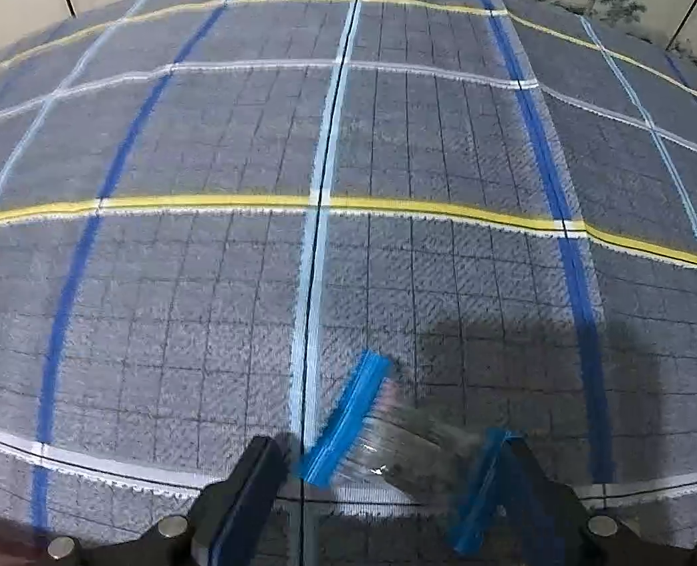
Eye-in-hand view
**does the camera sit more than 20 cm from the surface at column 82, row 399
Reply YES or NO.**
NO.

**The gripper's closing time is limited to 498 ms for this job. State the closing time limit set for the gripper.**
The gripper's closing time limit is 498 ms.

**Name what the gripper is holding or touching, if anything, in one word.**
Packet

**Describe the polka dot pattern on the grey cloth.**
The grey cloth has no polka dots; it has a checked pattern of crossing lines and stripes.

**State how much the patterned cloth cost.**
The photo can't show what the cloth cost, so I can't tell.

